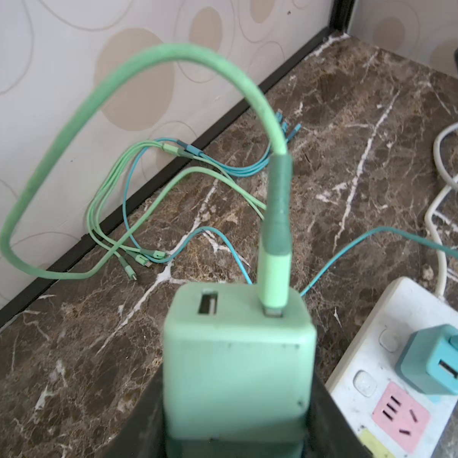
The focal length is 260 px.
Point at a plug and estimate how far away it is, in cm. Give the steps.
Position in the image: (432, 365)
Endpoints: (422, 392), (455, 328)
Apparent span = sqrt((455 - 422)^2 + (392 - 328)^2) = 72 px
Real span: about 5.3 cm
Depth = focal length * real span / apparent span = 260 * 5.3 / 72 = 19.1 cm
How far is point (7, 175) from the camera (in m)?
0.25
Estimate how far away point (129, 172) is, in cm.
33.8
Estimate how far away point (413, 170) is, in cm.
33.0
